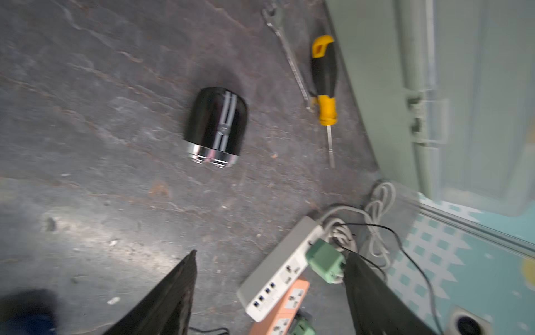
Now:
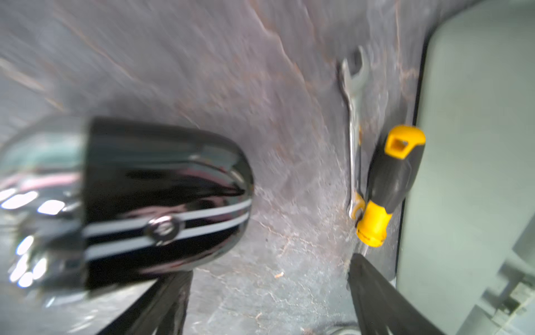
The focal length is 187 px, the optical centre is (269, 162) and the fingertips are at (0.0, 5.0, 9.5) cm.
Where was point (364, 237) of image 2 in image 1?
[323, 121]
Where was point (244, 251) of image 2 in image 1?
[246, 138]
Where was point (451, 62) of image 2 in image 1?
out of view
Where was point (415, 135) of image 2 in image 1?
[326, 39]
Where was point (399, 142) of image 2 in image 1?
[318, 47]
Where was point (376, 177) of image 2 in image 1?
[316, 76]
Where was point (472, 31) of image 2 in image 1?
out of view
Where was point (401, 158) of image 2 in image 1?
[321, 56]
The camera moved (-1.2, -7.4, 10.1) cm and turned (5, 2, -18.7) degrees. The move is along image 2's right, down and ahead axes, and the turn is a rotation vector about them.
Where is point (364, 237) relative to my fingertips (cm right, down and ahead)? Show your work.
Match in image 1: (323, 121)
Lens distortion: small, but non-square pixels can throw off triangulation
Depth ≈ 18.2 cm
Right of the camera ≈ 9.2 cm
Down from the camera ≈ 6.8 cm
From the fingertips = (right, down, depth) − fingertips = (9.2, 6.8, 18.2) − (0.0, 5.0, 9.5) = (9.2, 1.8, 8.7) cm
Between the fingers? no
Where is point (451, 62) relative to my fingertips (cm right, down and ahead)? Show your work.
Match in image 1: out of view, so can't triangulate
Depth ≈ 12.7 cm
Right of the camera ≈ 12.4 cm
Down from the camera ≈ -6.4 cm
From the fingertips = (right, down, depth) − fingertips = (12.4, -6.4, 12.7) − (0.0, 5.0, 9.5) = (12.4, -11.4, 3.2) cm
Between the fingers? no
